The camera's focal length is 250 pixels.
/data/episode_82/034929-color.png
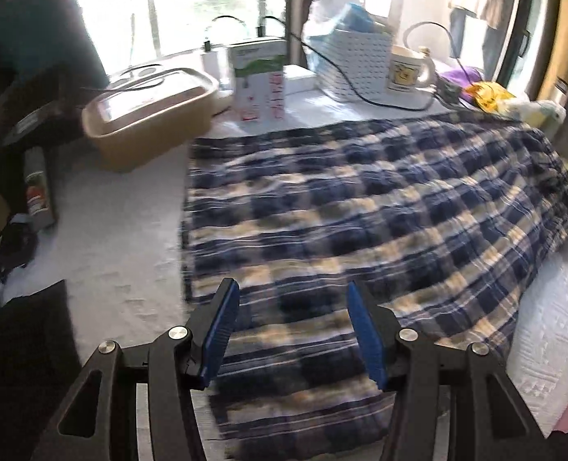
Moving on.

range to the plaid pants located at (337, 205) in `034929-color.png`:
19.7 cm
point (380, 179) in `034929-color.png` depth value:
21.3 cm
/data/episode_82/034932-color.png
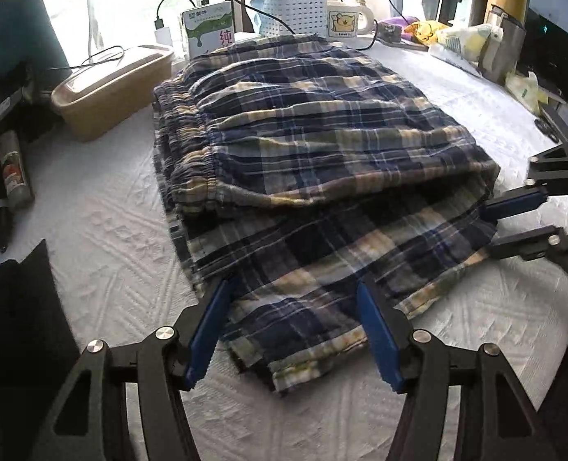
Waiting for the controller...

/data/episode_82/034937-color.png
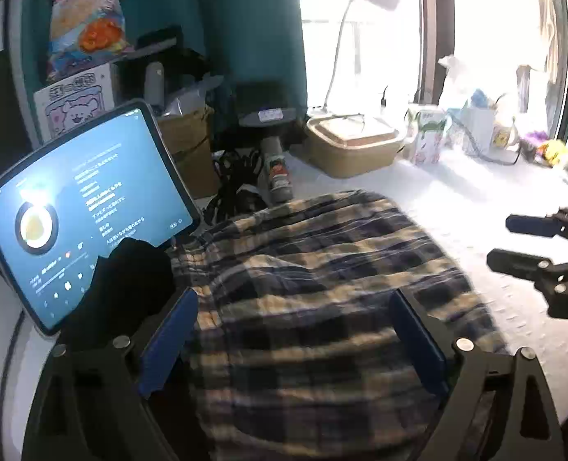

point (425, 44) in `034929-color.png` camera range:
151.9 cm
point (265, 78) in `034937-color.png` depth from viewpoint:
34.2 cm
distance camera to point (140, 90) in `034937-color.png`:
24.6 cm
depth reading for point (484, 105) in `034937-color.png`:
32.8 cm
